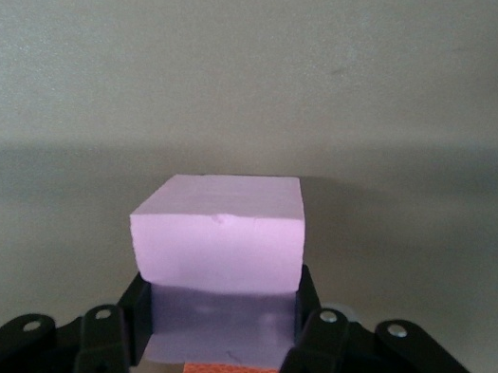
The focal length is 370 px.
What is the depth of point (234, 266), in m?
0.129
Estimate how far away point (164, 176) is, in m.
0.203
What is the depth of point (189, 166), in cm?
20.3
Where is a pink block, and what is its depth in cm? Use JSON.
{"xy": [225, 234], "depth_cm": 12.7}
